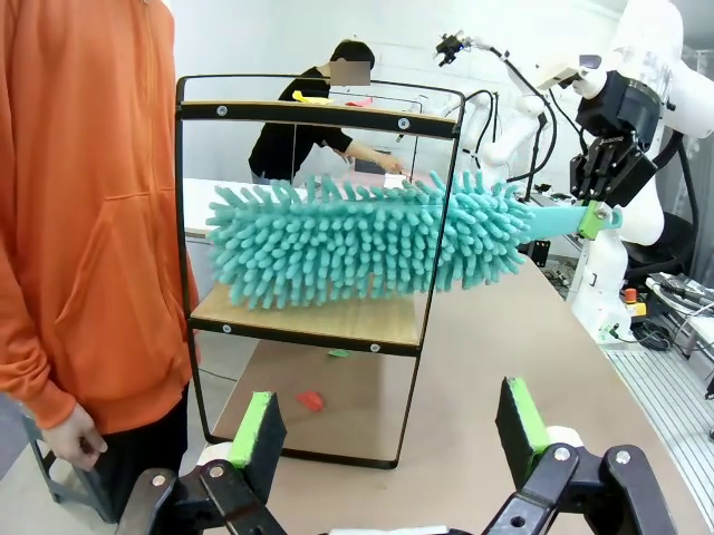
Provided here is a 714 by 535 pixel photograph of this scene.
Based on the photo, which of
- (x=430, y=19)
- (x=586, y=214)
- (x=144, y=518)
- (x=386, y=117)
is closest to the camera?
(x=144, y=518)

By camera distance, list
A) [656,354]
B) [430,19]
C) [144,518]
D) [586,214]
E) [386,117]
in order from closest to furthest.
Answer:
[144,518] < [386,117] < [586,214] < [656,354] < [430,19]

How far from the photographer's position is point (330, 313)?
1.174 feet

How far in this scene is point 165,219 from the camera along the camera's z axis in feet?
1.747

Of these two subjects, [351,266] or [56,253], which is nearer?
[351,266]

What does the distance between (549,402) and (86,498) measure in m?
1.266

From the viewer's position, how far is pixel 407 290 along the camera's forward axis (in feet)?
1.064

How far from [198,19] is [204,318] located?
2121 millimetres

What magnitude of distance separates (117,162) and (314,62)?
10.658ft

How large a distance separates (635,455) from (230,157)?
285.7cm

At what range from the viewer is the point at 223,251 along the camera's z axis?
0.305m

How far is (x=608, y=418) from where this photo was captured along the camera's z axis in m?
0.483

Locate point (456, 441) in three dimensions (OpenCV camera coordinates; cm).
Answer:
(10.7, 18.0, 43.9)

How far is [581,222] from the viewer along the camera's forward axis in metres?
0.351

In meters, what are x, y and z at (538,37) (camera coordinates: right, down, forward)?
(1.542, -2.238, 2.886)

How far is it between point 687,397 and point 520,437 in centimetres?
99.1

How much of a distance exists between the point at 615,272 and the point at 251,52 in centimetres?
282.9

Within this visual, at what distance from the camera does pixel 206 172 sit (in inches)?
89.43

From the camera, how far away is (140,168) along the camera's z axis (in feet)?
1.518

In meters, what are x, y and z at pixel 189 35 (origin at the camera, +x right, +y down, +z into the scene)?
(-0.903, -1.295, 1.643)

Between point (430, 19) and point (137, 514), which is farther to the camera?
point (430, 19)

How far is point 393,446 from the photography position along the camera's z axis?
0.430 m
